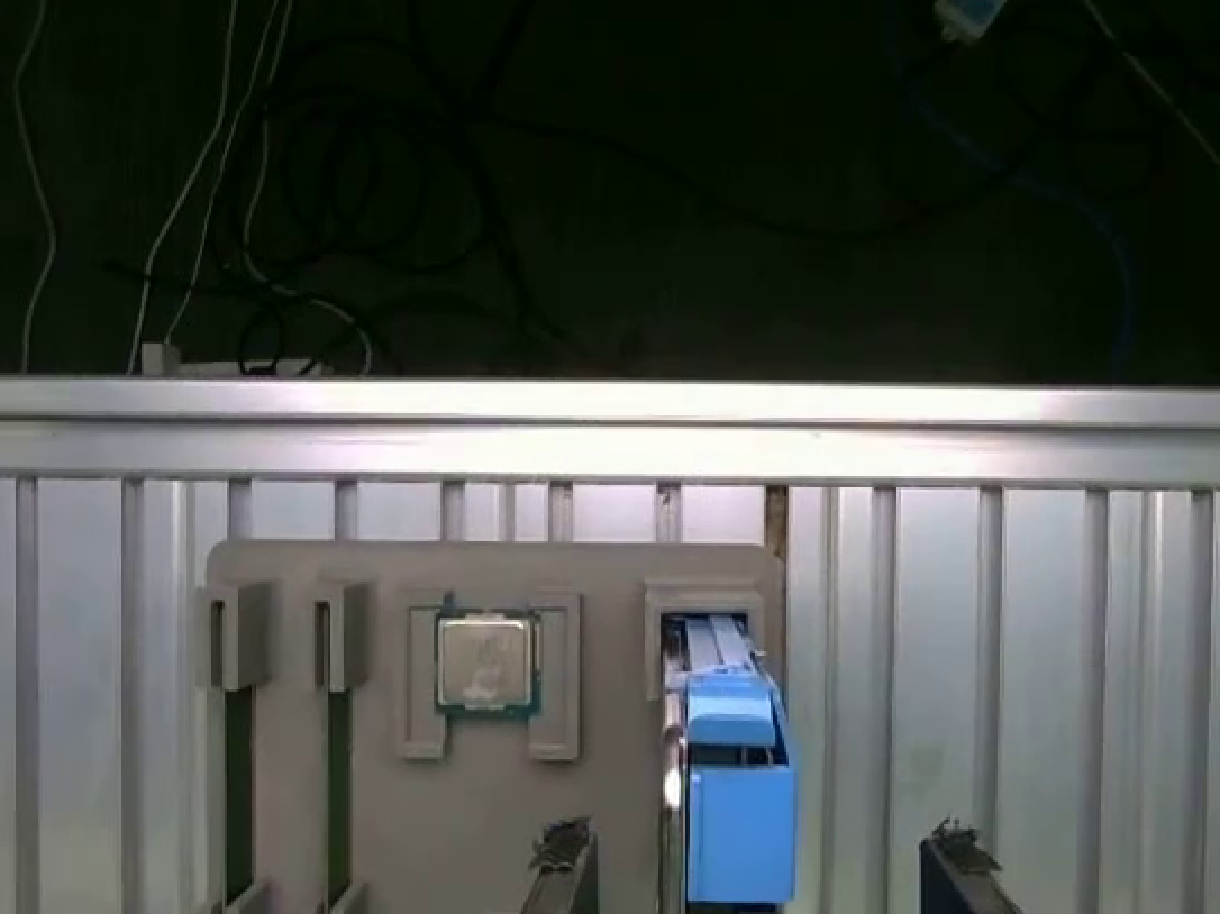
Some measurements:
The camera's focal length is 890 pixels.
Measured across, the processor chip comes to 1.4 inches.
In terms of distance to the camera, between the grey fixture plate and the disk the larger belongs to the grey fixture plate.
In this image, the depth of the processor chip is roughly 12.1 inches.
